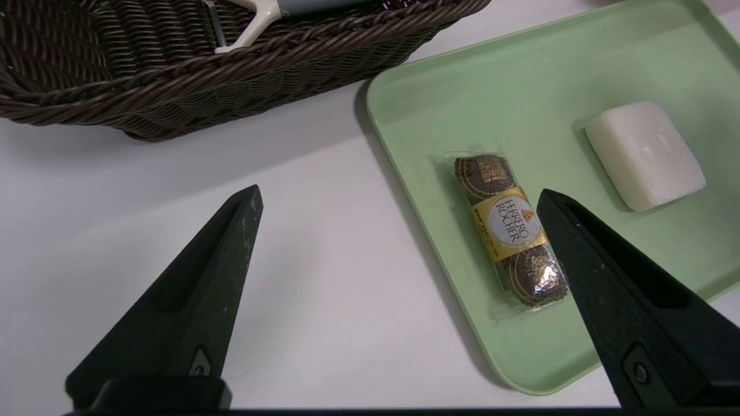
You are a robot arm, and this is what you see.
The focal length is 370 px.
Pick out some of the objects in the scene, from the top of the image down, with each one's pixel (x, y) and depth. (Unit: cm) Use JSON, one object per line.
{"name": "brown wicker basket", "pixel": [145, 70], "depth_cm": 28.3}
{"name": "green tray", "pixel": [529, 96], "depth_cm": 33.3}
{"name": "white soap bar", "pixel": [644, 155], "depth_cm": 29.3}
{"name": "Ferrero Rocher chocolate pack", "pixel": [513, 237], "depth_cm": 25.2}

